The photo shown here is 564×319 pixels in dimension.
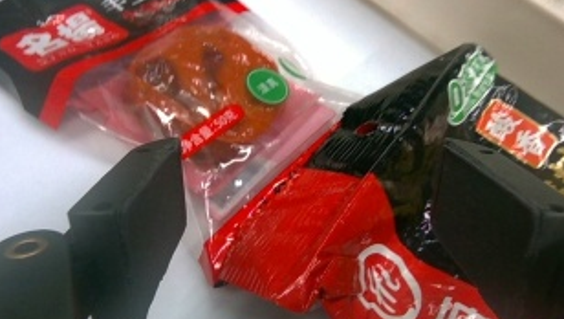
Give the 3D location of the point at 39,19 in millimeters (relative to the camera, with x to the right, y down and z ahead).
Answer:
(-102, -59, 170)

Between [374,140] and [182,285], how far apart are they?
0.08 meters

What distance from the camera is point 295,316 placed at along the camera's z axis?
0.427ft

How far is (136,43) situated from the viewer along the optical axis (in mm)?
164

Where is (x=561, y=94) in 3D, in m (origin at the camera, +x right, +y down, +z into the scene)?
(0.127, -0.029, 0.180)

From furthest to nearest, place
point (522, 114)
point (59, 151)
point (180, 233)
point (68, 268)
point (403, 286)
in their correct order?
point (522, 114), point (59, 151), point (403, 286), point (180, 233), point (68, 268)

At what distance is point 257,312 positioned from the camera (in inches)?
5.07

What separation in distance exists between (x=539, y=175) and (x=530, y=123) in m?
0.02

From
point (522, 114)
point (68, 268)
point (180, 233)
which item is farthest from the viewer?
point (522, 114)

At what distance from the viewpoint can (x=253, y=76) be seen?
0.16 metres

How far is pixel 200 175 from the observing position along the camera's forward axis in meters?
0.13

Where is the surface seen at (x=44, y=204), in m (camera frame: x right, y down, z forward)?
(-0.082, 0.016, 0.136)

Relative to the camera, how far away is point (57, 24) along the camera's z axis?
17.0cm

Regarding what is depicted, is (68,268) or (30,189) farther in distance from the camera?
(30,189)

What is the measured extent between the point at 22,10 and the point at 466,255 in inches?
7.55

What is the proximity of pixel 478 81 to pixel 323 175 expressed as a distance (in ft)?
0.29

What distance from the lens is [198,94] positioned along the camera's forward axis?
0.15 meters

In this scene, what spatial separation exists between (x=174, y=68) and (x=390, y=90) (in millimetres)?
88

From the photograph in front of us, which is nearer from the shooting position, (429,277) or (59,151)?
(429,277)

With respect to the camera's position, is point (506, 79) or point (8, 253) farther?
point (506, 79)

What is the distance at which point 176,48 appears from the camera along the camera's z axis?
0.527 feet

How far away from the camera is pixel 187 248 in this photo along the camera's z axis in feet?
0.45

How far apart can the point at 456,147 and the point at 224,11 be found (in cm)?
13.6
